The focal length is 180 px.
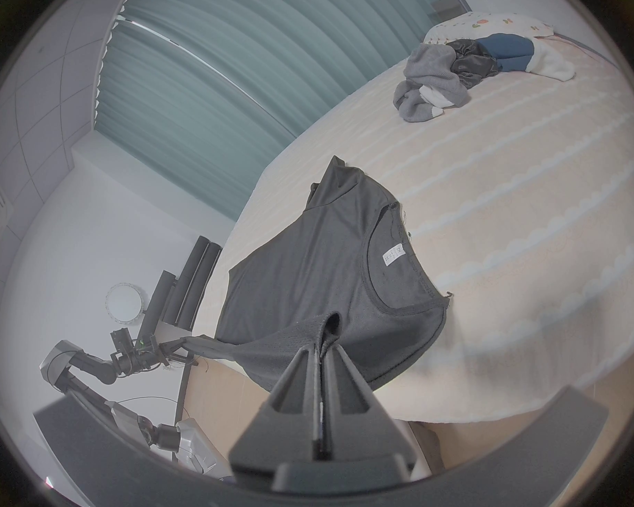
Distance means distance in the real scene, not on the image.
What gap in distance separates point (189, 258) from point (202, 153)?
1294 millimetres

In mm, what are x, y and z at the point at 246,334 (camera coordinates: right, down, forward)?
(-163, 188, 376)

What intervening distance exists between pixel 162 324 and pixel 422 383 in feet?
8.497

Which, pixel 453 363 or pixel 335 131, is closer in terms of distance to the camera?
pixel 453 363

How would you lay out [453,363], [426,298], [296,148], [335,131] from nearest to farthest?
[453,363] → [426,298] → [335,131] → [296,148]

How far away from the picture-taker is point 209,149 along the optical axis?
1613mm

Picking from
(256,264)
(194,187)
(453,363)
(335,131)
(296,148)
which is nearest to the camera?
(453,363)

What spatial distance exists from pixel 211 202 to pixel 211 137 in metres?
1.040

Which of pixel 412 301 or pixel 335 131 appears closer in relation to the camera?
pixel 412 301

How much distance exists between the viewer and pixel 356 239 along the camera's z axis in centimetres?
28.9

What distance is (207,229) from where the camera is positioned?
2.308 metres

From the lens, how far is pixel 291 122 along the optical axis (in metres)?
1.351

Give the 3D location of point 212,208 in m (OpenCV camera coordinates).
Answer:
(-1.568, -0.668, 2.407)

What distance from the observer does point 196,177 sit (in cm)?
191.7

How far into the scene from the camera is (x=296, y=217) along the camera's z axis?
49.1 cm

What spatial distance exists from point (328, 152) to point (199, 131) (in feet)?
5.812

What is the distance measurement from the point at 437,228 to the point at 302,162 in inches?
26.46

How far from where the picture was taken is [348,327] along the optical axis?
214 millimetres

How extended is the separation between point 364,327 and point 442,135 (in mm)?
356

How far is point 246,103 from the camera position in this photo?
121.8cm

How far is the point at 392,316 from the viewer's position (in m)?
0.185

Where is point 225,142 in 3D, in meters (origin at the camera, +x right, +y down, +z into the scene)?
(-0.955, -1.149, 1.552)
